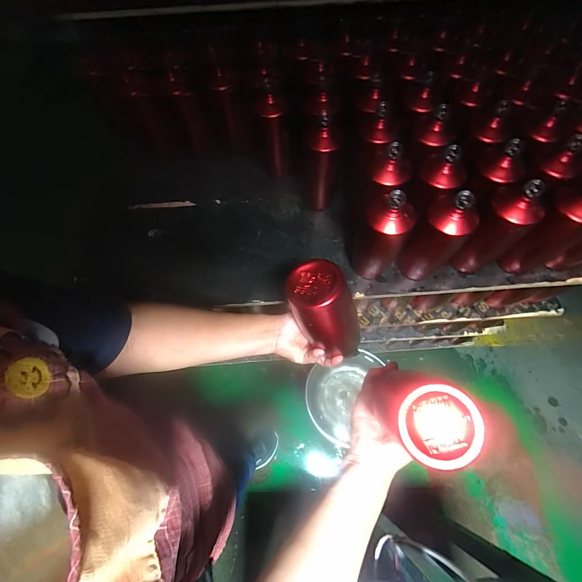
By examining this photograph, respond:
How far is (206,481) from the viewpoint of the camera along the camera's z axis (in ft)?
1.489

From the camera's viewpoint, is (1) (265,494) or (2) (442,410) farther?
(1) (265,494)

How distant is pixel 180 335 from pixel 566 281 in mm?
726

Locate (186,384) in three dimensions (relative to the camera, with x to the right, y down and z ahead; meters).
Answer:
(-0.432, 0.388, 1.212)

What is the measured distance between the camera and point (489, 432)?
3.704ft

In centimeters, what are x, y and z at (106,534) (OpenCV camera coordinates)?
(-9.9, 13.1, 15.8)

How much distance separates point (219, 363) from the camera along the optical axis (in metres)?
1.231

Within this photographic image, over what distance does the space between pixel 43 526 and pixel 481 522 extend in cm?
133.4

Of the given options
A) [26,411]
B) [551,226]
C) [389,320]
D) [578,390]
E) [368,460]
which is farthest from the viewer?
[578,390]

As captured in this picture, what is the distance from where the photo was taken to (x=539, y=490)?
109.0 cm

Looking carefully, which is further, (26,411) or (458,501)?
(458,501)

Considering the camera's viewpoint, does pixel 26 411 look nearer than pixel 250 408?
Yes

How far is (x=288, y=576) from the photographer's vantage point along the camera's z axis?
27.6 centimetres

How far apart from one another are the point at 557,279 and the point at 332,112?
558 mm

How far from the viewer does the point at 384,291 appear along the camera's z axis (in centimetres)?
60.4

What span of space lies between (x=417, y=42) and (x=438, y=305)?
59.3 cm

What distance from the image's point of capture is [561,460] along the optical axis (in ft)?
3.651

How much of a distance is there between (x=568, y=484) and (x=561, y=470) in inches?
1.86

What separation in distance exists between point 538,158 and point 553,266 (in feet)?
0.760

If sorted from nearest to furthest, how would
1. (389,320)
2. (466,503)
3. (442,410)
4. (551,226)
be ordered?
(442,410)
(551,226)
(389,320)
(466,503)

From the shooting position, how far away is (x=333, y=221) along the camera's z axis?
0.657 metres

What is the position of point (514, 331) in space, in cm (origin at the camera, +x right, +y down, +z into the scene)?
(98.7, 17.7, 129.3)

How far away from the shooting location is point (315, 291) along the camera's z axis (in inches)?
13.89
